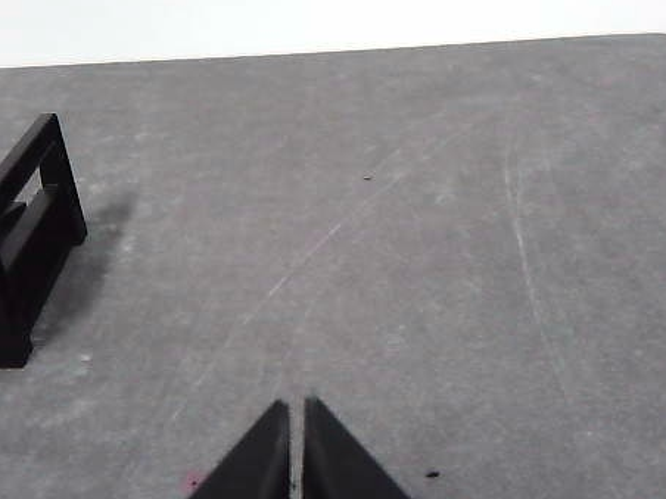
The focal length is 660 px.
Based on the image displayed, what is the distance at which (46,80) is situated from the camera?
639mm

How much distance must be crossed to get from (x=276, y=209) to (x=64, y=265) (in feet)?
0.433

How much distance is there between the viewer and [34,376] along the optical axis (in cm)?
29.5

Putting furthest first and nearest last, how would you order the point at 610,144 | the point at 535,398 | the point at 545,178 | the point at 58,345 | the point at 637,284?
the point at 610,144 > the point at 545,178 > the point at 637,284 > the point at 58,345 > the point at 535,398

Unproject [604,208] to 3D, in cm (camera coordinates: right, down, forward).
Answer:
(16.4, -2.5, 41.6)

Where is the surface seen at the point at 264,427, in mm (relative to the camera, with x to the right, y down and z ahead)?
(-11, 29, 107)

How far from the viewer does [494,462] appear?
255mm

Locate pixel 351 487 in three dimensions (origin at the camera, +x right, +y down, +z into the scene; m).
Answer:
(0.002, 0.032, 0.088)

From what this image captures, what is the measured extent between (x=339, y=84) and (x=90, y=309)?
355 mm

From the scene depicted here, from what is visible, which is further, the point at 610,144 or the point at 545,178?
the point at 610,144

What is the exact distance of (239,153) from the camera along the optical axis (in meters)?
0.490

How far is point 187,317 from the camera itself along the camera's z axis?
33.0 centimetres

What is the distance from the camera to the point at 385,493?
0.283 ft

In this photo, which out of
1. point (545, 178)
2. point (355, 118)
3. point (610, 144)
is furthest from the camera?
point (355, 118)

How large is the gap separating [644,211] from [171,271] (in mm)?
282

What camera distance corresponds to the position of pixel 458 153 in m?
0.484

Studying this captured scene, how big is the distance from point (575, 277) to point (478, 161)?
0.143 meters

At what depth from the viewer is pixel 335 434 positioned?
0.104m

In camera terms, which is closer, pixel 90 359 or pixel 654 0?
pixel 90 359

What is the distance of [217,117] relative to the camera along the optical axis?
1.814 feet

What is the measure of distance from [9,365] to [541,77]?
0.506m

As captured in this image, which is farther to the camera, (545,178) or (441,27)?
(441,27)

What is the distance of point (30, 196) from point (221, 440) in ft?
0.856
